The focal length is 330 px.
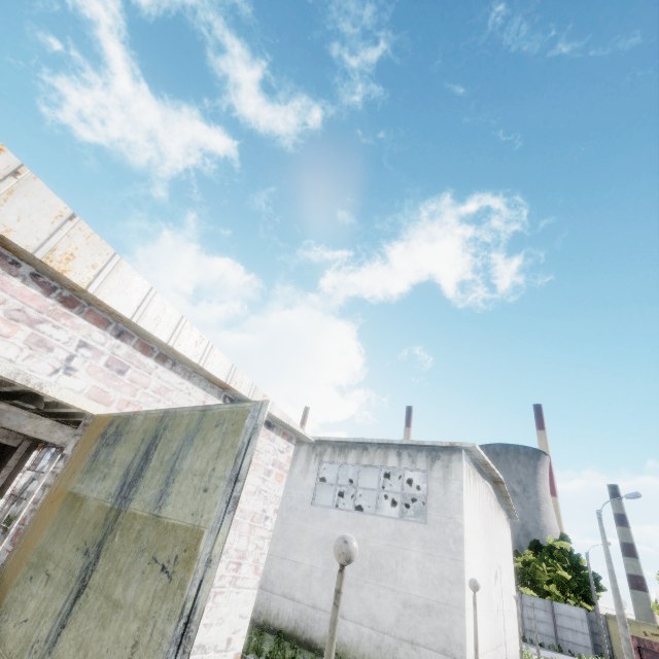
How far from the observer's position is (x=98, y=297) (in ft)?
11.8

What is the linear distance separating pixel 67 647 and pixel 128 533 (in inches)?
22.8

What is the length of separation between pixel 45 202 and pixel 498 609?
2297 centimetres

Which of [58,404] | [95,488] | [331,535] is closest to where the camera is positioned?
[95,488]

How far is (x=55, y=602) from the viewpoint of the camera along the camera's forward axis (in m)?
2.16

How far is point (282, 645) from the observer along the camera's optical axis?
12086 millimetres

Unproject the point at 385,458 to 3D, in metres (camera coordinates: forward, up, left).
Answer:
(15.45, -6.06, -2.63)

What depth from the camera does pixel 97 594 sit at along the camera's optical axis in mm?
1979

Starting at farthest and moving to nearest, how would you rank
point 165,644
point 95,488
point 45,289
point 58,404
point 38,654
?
point 58,404 → point 45,289 → point 95,488 → point 38,654 → point 165,644

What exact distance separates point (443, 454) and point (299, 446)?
777 centimetres

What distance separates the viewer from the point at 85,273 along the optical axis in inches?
139

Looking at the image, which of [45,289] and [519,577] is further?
[519,577]

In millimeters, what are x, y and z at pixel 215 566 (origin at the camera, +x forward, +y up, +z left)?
(1612, -1161, 557)

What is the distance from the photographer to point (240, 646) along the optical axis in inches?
191

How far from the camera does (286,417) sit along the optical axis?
237 inches

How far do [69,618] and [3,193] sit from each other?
3.49 meters

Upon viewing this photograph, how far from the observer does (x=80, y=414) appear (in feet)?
25.0

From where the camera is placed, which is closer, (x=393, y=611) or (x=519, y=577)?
(x=393, y=611)

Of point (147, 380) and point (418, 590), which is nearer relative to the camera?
point (147, 380)

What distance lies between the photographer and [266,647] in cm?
1192

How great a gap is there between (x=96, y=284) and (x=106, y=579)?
283 centimetres

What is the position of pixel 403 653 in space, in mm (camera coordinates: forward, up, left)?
(11266, -11072, -2517)

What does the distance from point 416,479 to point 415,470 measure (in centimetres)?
1021
